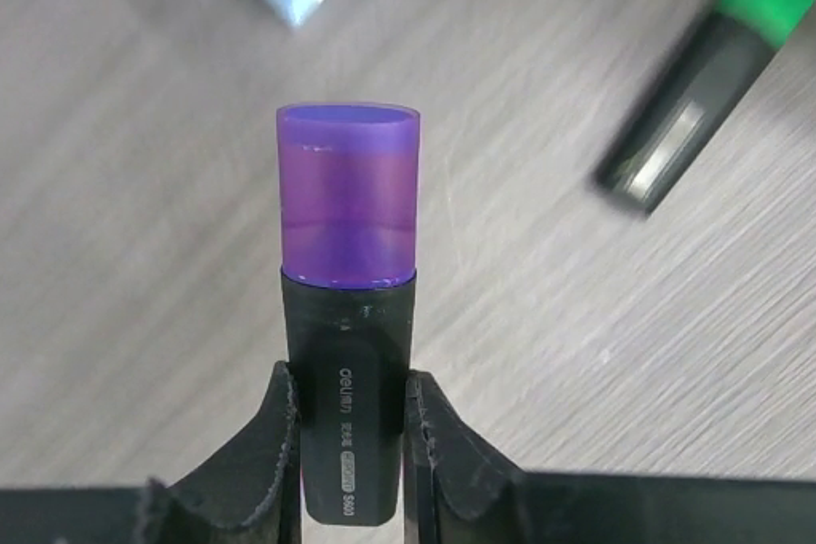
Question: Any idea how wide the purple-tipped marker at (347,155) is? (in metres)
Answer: 0.026 m

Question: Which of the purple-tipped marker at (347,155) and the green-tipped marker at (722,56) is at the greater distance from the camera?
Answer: the green-tipped marker

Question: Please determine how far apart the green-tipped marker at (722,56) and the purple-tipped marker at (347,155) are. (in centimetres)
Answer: 17.3 cm

